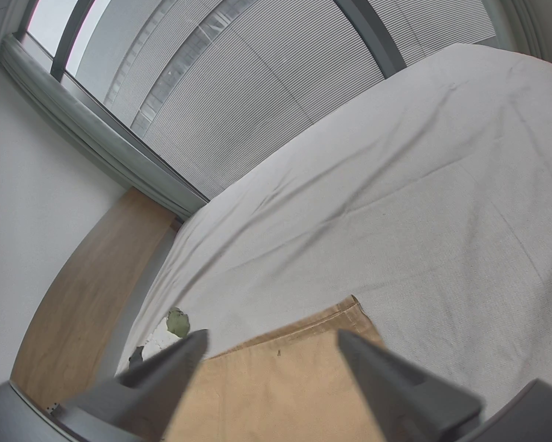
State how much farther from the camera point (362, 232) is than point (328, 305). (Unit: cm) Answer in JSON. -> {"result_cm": 4.3}
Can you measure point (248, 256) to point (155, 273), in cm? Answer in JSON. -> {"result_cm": 94.0}
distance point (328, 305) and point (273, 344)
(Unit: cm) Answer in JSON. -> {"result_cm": 10.1}
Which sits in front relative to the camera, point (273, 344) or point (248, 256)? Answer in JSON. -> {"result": "point (273, 344)"}
